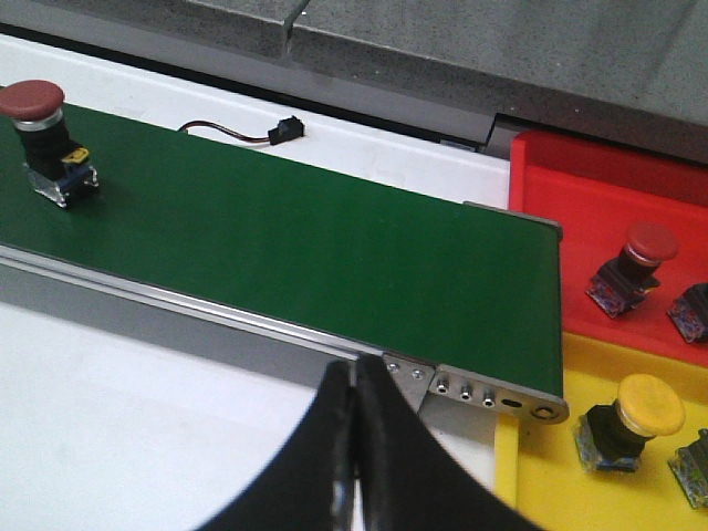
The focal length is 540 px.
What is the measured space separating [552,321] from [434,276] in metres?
0.082

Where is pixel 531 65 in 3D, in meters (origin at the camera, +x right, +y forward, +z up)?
(0.177, 0.537, 0.183)

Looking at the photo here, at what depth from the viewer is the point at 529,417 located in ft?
1.098

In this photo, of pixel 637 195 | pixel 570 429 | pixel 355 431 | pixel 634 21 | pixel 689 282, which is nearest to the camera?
pixel 355 431

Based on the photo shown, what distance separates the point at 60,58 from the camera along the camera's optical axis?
2.017 ft

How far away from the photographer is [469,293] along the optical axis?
367mm

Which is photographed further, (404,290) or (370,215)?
(370,215)

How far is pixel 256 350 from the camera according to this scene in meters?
0.400

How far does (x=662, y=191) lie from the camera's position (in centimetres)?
56.8

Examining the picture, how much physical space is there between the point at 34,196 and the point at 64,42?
34.2 centimetres

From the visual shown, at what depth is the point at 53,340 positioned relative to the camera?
38.6 centimetres

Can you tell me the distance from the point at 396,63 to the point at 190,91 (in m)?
0.232

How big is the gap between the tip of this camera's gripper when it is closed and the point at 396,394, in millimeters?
23

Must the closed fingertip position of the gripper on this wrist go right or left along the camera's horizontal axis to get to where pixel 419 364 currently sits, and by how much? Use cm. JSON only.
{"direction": "right", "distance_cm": 3.9}

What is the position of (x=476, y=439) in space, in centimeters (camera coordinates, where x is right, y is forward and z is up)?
(8.6, 37.4, -12.8)

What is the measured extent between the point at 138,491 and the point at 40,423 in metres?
0.080

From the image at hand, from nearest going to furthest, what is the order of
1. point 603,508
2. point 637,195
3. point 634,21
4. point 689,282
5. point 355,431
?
point 355,431 < point 603,508 < point 689,282 < point 637,195 < point 634,21

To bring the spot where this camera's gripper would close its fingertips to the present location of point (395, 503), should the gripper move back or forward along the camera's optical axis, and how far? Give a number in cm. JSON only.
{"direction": "back", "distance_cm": 5.2}

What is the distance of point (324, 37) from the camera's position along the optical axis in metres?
0.534

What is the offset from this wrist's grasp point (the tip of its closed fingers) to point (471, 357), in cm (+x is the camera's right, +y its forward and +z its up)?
(7.1, 21.7, -3.2)

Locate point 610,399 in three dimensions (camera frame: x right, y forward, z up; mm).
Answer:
(190, 403, -108)

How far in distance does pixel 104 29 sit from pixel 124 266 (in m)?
0.379

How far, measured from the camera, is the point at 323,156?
21.93 inches

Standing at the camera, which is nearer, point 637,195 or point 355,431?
point 355,431

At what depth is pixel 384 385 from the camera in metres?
0.099

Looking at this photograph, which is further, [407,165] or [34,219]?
[407,165]

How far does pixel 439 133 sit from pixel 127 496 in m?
0.451
